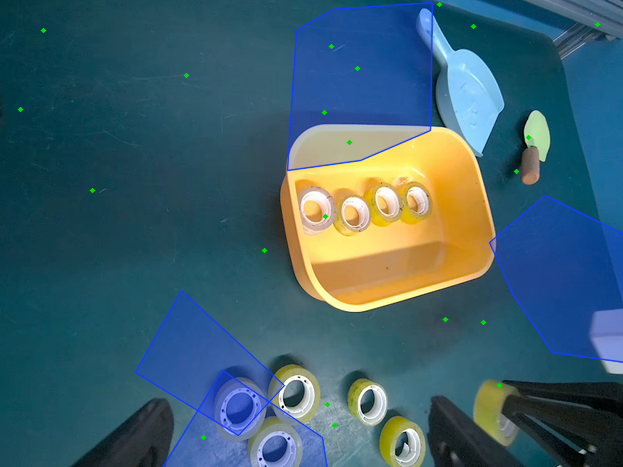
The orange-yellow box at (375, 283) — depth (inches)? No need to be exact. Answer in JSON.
{"value_in": 12}
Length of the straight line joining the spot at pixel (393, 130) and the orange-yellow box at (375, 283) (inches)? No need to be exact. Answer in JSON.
{"value_in": 6}
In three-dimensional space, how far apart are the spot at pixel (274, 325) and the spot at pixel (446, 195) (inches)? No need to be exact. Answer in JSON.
{"value_in": 10}
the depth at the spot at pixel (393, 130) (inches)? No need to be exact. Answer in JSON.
{"value_in": 11}
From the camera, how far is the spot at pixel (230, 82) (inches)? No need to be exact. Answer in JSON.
{"value_in": 11}
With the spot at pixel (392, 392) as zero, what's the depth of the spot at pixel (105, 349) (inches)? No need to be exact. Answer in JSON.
{"value_in": -4}
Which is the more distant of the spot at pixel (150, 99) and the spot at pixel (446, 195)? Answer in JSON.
{"value": "spot at pixel (446, 195)"}
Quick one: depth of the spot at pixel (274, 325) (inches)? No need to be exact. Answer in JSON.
{"value_in": 10}
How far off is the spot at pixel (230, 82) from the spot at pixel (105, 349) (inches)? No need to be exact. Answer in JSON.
{"value_in": 11}
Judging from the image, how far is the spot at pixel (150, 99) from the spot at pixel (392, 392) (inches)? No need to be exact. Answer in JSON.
{"value_in": 15}
